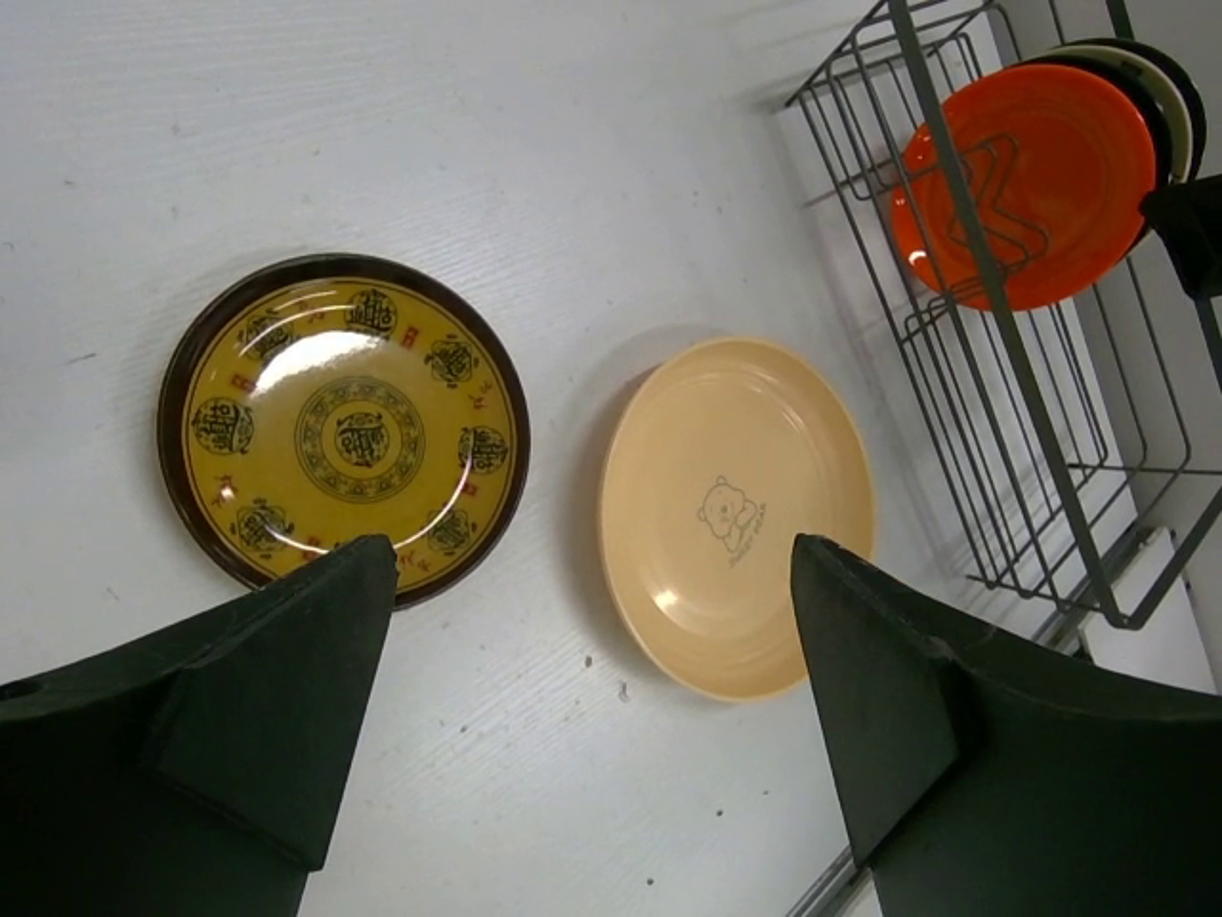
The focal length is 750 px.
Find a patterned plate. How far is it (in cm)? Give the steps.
Position in the image: (346, 402)
Endpoints: (161, 400), (528, 452)
Size in pixels = √((528 − 161)² + (452 − 400)²) = 371 px
Physical size ≈ 14.8 cm
Distance from the camera = focal length × physical size ÷ size in pixels = 750 × 14.8 ÷ 371 = 29.9 cm
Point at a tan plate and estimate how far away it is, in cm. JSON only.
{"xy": [736, 457], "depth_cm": 43.3}
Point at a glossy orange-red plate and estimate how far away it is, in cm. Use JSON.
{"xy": [1054, 144], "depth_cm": 45.3}
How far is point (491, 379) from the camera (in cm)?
34.7
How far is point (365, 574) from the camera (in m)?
0.136
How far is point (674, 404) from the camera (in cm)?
40.7
